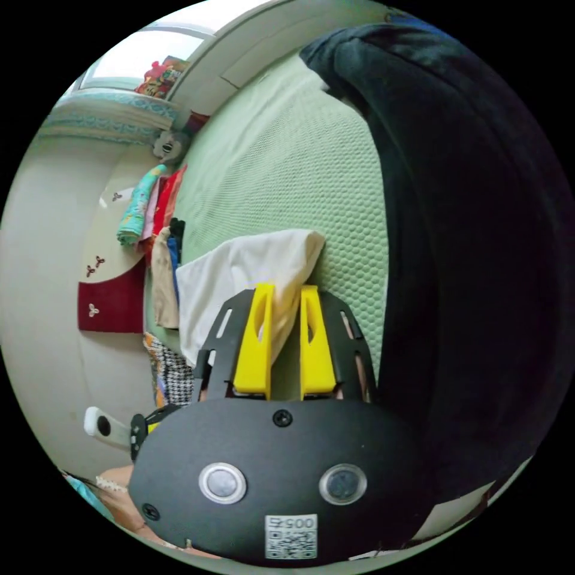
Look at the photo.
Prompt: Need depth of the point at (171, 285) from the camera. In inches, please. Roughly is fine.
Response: 16 in

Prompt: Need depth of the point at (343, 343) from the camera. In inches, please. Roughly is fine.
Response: 3 in

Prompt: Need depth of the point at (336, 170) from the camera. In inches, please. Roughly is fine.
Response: 6 in

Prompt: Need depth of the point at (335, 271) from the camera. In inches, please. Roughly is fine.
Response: 6 in

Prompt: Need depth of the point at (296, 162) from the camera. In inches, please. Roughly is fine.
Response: 7 in

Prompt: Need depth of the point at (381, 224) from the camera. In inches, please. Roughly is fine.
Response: 5 in

